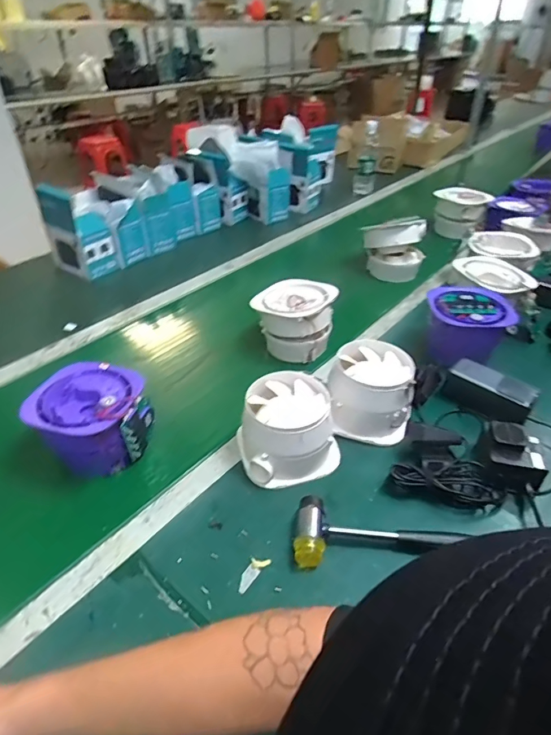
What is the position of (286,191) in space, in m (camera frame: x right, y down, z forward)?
(0.033, -0.525, 1.335)

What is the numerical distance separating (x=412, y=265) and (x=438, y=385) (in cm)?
40.9

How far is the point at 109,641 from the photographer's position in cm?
46.0

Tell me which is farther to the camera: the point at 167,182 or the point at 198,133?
the point at 198,133

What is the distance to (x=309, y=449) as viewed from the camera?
579 millimetres

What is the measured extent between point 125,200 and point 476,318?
79.7 cm

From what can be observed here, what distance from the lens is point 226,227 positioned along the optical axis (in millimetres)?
1357

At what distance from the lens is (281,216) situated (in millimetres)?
1300

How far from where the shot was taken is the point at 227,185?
1255 mm

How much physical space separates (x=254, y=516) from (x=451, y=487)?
10.01 inches

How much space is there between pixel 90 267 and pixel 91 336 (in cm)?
24.0

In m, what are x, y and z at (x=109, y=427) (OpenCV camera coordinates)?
(-0.214, 0.077, 0.578)

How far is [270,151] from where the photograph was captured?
48.25 inches

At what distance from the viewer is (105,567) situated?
519mm

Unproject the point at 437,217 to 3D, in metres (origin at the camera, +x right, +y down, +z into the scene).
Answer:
(0.457, -0.425, 1.269)

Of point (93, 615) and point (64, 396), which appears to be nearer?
point (93, 615)

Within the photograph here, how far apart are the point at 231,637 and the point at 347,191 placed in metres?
1.55

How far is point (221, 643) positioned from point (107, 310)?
1012mm

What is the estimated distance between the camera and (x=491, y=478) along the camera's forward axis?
0.59m

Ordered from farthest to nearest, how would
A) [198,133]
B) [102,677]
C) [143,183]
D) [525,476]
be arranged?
[198,133]
[143,183]
[525,476]
[102,677]

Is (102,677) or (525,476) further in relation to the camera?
(525,476)

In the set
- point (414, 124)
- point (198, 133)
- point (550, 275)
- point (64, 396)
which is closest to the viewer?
point (64, 396)

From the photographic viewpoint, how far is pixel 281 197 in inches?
52.85
